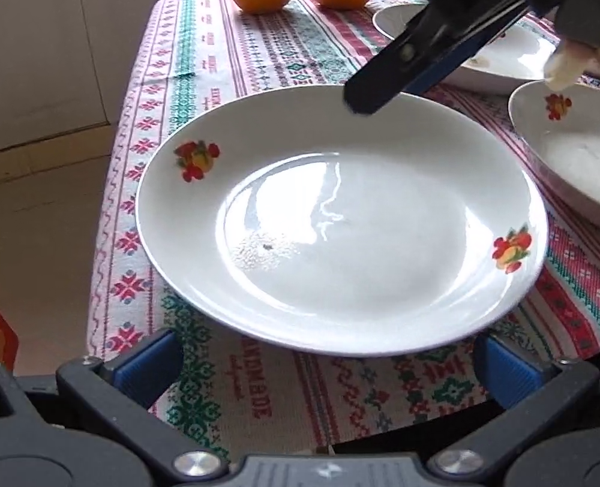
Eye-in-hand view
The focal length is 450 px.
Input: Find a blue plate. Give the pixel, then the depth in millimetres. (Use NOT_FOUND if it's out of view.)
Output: NOT_FOUND
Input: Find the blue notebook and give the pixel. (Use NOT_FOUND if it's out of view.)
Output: NOT_FOUND
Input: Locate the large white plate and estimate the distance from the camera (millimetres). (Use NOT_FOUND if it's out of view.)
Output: x=339, y=219, 215 mm
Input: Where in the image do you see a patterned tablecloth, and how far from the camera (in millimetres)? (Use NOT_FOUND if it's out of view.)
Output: x=237, y=45, 396 mm
